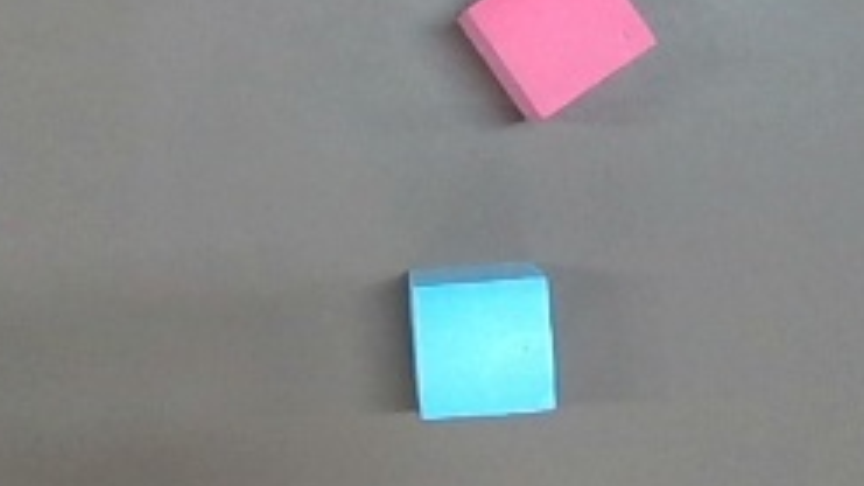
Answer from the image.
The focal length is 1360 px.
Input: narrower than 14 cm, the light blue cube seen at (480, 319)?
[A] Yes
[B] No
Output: A
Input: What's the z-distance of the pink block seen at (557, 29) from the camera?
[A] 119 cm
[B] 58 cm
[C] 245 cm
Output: B
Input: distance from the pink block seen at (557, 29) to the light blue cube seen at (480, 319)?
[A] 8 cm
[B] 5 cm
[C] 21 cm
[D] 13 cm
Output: D
